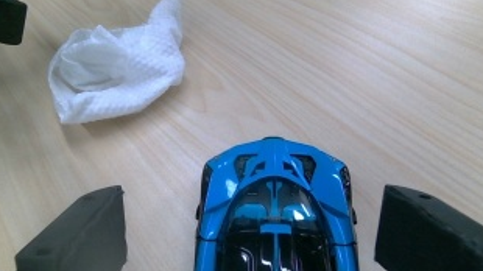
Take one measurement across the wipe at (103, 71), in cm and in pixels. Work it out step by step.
Actual size: about 8.5 cm
Edges: (52, 91), (179, 43)
Apparent size = sqrt((179 - 52)^2 + (91 - 43)^2) = 136 px
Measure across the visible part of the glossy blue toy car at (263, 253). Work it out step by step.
Actual size: about 6.0 cm
Edges: (197, 254), (355, 252)
Apparent size = sqrt((355 - 197)^2 + (254 - 252)^2) = 158 px
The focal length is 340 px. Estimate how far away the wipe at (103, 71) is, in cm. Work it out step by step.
Depth = focal length * actual size / apparent size = 340 * 8.5 / 136 = 21.2 cm
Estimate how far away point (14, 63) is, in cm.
27.0
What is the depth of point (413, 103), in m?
0.201
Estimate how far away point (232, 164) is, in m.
0.155
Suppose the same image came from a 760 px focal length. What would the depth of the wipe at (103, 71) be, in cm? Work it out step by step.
Depth = focal length * actual size / apparent size = 760 * 8.5 / 136 = 47.5 cm
